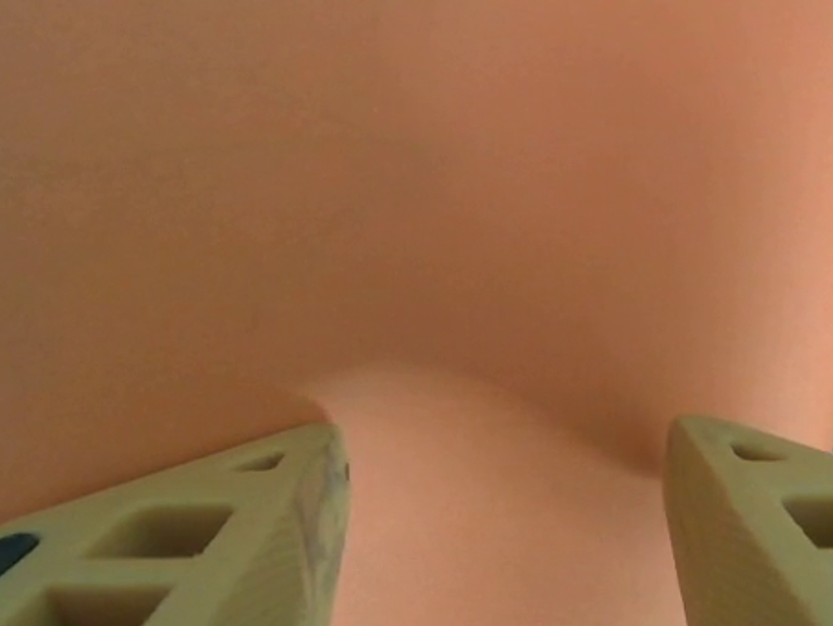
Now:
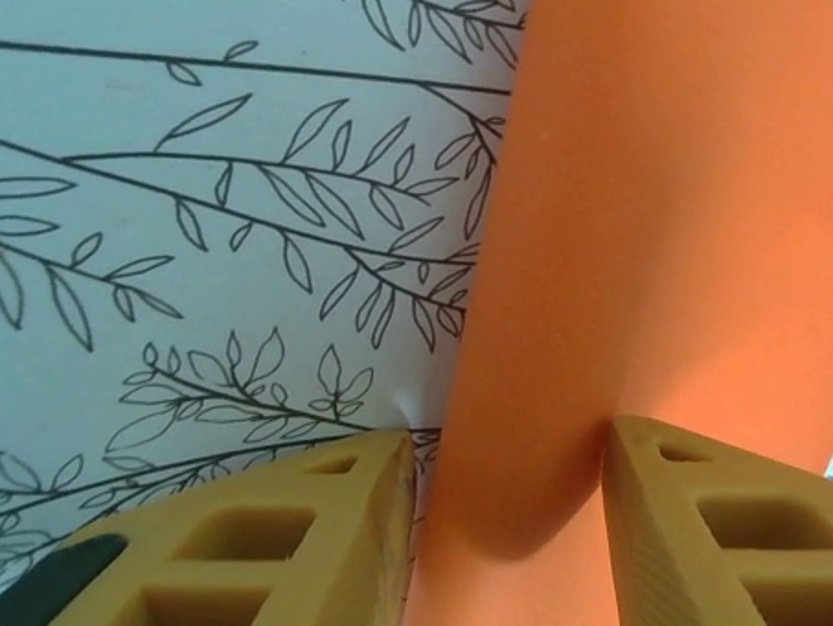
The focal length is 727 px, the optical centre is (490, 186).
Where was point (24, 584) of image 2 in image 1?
on the gripper
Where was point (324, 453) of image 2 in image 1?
on the gripper
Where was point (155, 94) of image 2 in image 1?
out of view
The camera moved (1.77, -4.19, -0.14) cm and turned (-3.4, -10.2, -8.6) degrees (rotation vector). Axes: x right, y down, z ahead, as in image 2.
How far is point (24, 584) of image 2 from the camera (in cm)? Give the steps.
Match in image 1: it moves with the camera, so can't triangulate
Depth by eye ≈ 5.8 cm
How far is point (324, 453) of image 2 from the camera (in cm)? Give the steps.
Match in image 1: it moves with the camera, so can't triangulate
Depth by eye ≈ 8.2 cm
